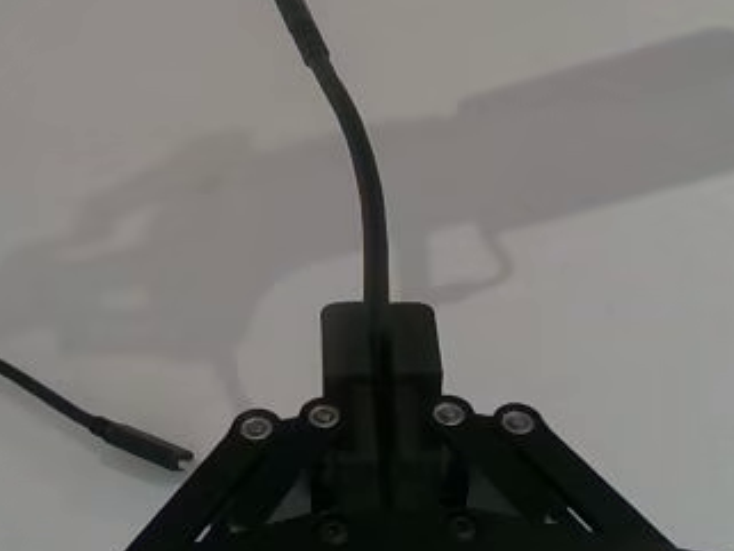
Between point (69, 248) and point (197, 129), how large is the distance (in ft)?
0.248

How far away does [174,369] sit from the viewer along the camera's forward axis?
31.0 cm

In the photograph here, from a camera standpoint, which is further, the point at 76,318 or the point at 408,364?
the point at 76,318

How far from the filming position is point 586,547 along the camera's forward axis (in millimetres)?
111

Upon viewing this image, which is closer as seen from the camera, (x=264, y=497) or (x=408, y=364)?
(x=264, y=497)

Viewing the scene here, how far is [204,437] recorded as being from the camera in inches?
11.52

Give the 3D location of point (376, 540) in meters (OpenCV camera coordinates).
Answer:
(0.001, 0.033, 0.112)

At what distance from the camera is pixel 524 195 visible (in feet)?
1.094

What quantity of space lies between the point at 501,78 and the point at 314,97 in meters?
0.080

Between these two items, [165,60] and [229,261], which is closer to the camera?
[229,261]

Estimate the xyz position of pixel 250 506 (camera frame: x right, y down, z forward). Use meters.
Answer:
(-0.017, 0.034, 0.136)

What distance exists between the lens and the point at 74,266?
0.343 metres

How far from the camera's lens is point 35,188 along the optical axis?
37.3 cm

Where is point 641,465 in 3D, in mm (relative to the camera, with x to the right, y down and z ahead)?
(80, 55, 266)

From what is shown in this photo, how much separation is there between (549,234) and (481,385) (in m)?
0.066

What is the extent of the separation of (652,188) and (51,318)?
0.225m

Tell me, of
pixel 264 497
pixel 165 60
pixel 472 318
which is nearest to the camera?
pixel 264 497

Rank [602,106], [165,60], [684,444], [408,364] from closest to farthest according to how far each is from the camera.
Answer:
[408,364] → [684,444] → [602,106] → [165,60]

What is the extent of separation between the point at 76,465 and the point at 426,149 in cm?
17.3

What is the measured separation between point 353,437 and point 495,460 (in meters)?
0.023

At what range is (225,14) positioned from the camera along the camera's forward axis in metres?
0.434

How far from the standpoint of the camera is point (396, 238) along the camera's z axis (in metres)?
0.329

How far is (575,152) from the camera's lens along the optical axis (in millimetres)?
344
